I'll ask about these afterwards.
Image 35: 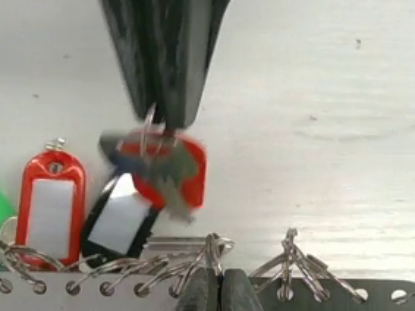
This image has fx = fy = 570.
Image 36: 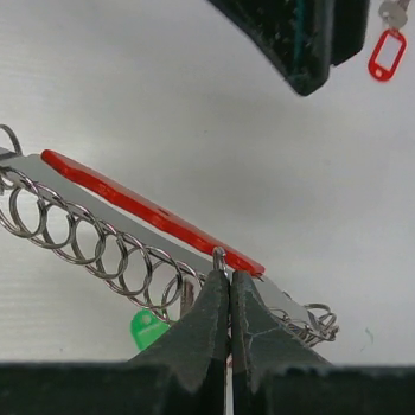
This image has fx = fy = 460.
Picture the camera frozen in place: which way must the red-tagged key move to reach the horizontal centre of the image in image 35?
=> right
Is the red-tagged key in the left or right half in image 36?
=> right
